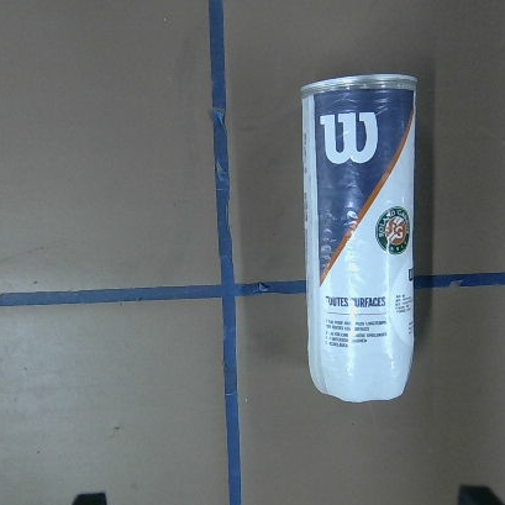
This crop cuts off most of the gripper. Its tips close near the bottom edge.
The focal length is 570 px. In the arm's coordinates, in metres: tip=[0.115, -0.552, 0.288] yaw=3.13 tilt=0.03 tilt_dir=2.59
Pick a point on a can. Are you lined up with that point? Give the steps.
Can: at (358, 117)
Going straight down, the gripper lands at: (242, 323)
Offset right in the picture ≈ 0.071 m
Offset up in the picture ≈ 0.141 m
Picture right, in the arm's axes = (cos(yaw), sin(yaw)) = (cos(3.13), sin(3.13)) = (-1.000, 0.012)
Picture up, in the arm's axes = (-sin(yaw), cos(yaw)) = (-0.012, -1.000)
Move = offset right × picture right + offset up × picture up = 0.071 × (-1.000, 0.012) + 0.141 × (-0.012, -1.000) = (-0.073, -0.140) m
New position = tip + move = (0.115, -0.552) + (-0.073, -0.140) = (0.042, -0.692) m
Length of the move = √((-0.073)² + (-0.140)²) = 0.158 m
Lined up (within 0.02 m)? 0.158 ≥ 0.02, so no
